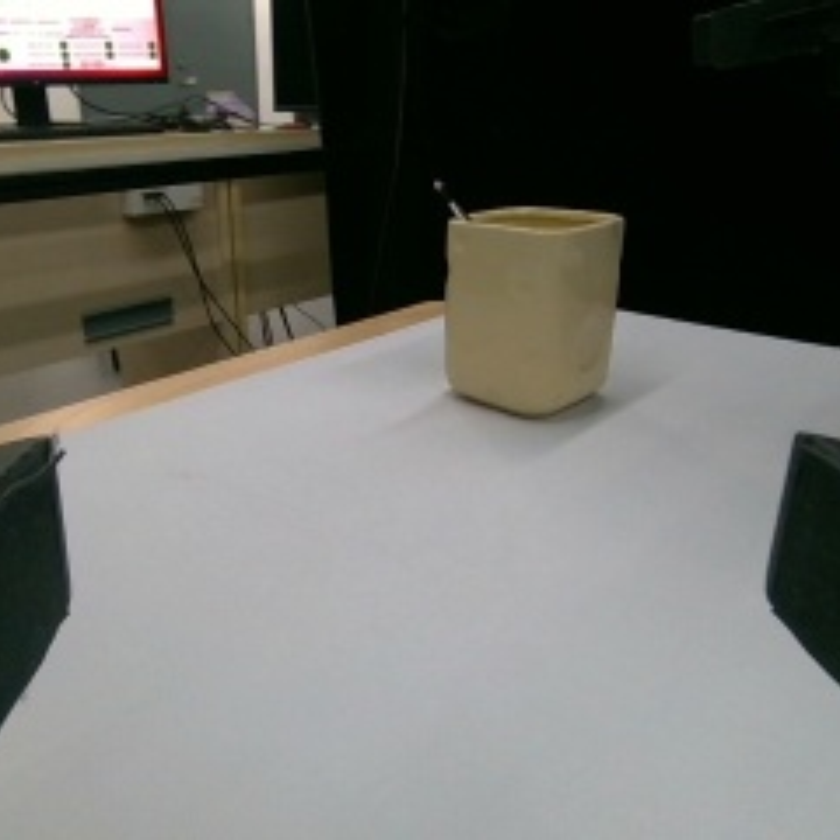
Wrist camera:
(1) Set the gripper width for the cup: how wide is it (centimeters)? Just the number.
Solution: 9.6
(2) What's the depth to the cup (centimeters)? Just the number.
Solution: 41.1
